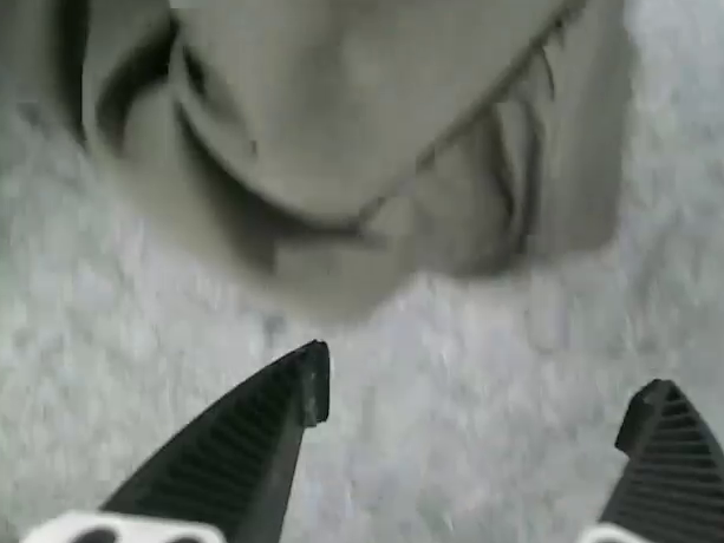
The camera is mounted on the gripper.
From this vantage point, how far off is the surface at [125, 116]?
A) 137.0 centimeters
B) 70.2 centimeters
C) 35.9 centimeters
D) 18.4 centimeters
D
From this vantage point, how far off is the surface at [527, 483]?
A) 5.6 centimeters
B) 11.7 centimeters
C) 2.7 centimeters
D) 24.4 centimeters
D
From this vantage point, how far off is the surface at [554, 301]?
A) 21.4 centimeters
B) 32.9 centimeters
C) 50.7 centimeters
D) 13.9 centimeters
A
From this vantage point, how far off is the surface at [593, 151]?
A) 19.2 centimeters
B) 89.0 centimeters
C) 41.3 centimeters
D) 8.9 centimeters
A
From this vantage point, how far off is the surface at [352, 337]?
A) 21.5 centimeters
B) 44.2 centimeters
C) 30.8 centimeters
A
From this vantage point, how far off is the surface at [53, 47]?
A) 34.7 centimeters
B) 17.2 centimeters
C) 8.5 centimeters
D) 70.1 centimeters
B
